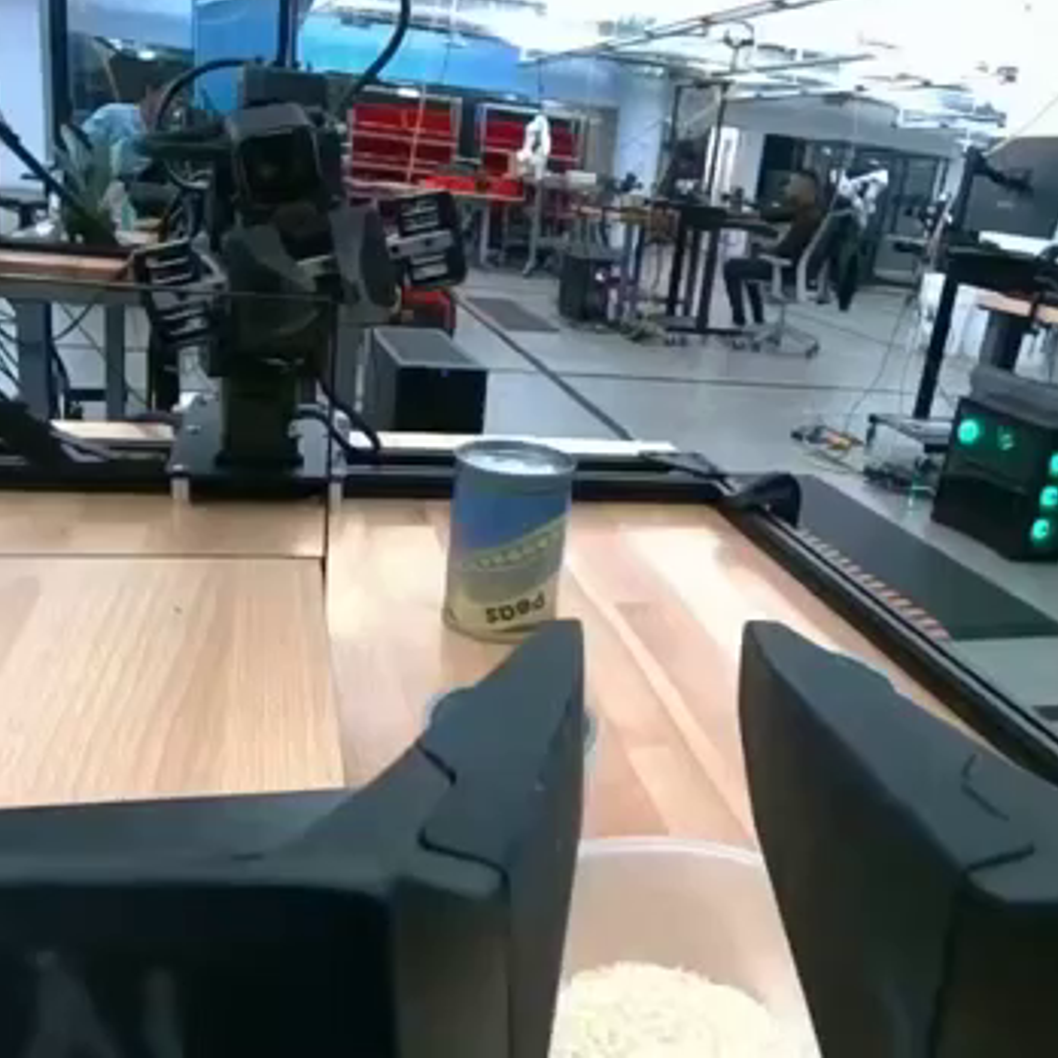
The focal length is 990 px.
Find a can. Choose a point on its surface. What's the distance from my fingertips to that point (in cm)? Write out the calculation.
Where the fingertips would meet: at (663, 679), depth ≈ 10.9 cm
Can: at (515, 475), depth ≈ 52.8 cm
Ahead = object depth - fingertip depth = 52.8 - 10.9 = 41.9 cm
Right of the fingertips ≈ -3.8 cm
Down from the fingertips ≈ -3.7 cm
Distance = √(ahead² + right² + down²) = √(41.9² + (-3.8)² + (-3.7)²) = 42.2 cm
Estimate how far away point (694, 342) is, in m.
5.79
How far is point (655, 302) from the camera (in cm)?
604.2
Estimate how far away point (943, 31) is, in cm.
525.7
